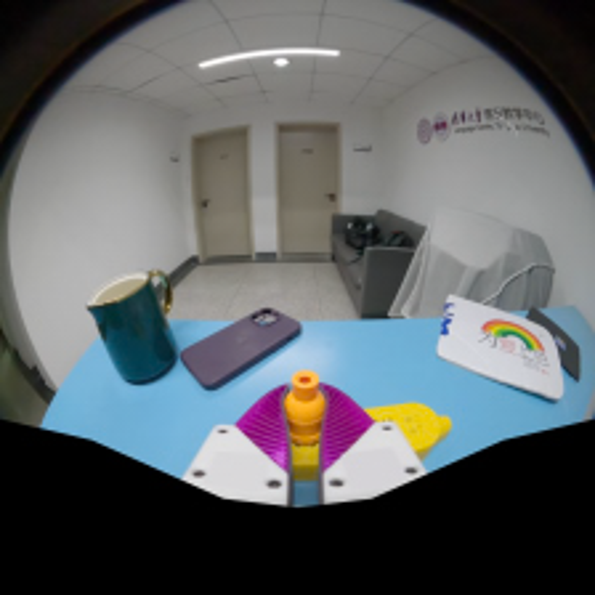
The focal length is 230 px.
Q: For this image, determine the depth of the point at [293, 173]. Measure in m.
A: around 3.032 metres
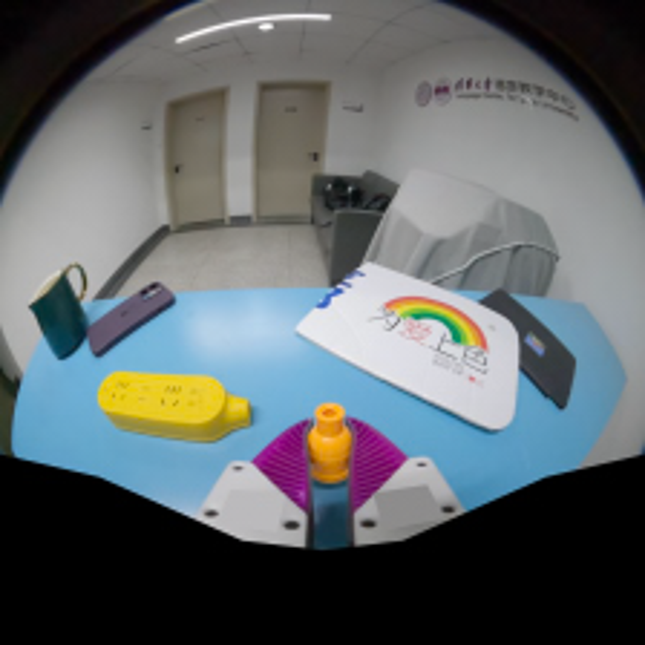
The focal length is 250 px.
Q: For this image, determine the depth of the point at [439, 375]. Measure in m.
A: around 0.253 metres
